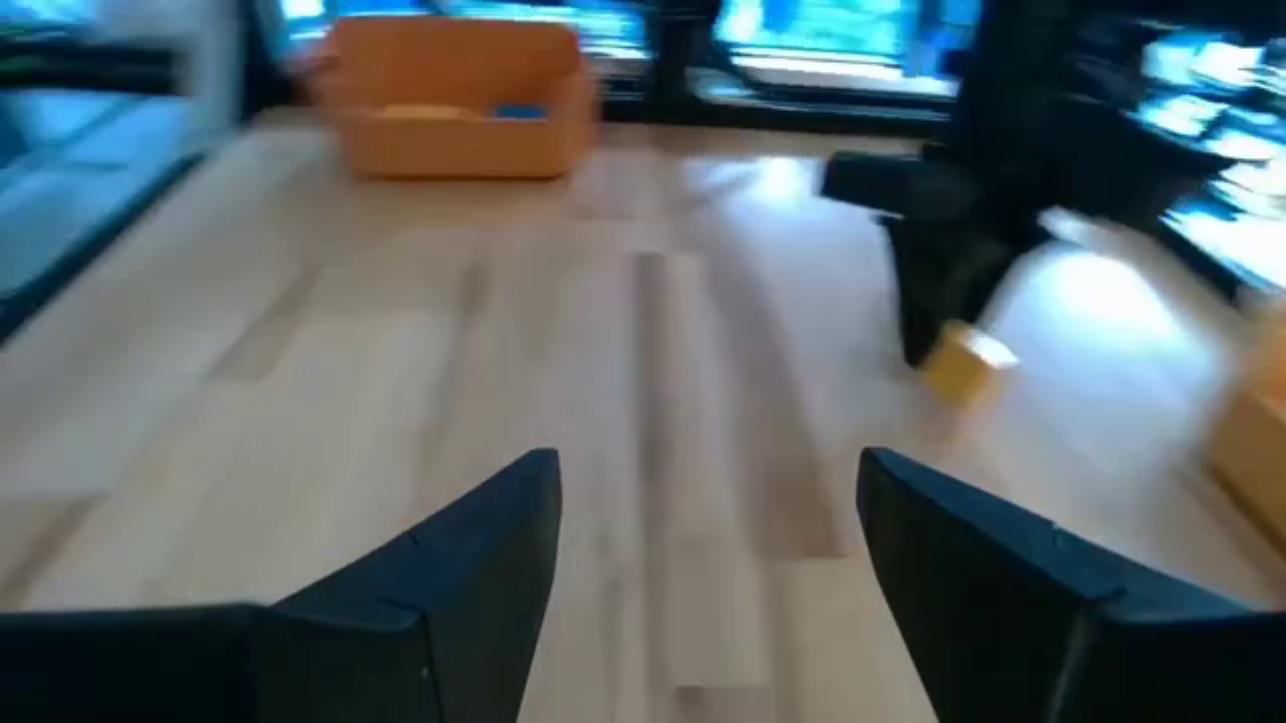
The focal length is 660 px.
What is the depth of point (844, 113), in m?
0.60
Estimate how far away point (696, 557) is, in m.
0.26
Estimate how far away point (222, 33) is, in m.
0.50
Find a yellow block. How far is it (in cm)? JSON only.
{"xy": [971, 360], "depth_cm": 32.7}
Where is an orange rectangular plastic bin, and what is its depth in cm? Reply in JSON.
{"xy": [449, 67], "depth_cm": 53.1}
